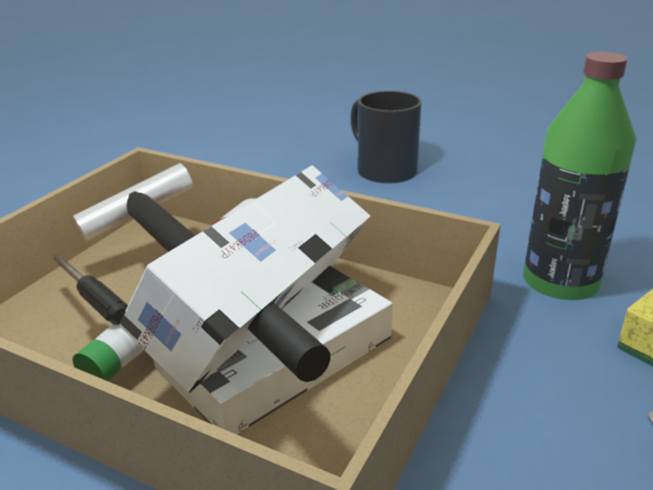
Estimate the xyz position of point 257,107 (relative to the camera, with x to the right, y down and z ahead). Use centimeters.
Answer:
(-11.2, -22.2, 103.3)

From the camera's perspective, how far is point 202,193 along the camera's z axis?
2.231ft

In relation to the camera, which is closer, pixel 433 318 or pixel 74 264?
pixel 433 318

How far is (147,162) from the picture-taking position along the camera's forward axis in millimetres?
696

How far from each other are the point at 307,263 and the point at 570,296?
0.258m

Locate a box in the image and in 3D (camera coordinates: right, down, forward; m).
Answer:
[238,274], at (-0.058, 0.020, 0.420)

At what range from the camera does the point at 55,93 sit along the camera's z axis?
111.6 centimetres

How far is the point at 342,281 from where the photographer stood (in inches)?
21.07

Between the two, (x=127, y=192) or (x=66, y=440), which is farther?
(x=127, y=192)

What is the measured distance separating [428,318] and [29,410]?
316 mm

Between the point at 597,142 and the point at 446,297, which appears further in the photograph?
the point at 446,297

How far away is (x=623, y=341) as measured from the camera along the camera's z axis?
509 mm

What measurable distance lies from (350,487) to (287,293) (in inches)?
6.76

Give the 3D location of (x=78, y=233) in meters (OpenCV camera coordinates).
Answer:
(-0.250, -0.012, 0.644)

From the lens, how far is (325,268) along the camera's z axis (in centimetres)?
54.7

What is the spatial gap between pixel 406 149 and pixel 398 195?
2.29 inches

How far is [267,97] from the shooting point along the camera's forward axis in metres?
1.074

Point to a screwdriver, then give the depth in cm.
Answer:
[95,293], 48.8 cm

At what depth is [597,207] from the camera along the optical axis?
524mm
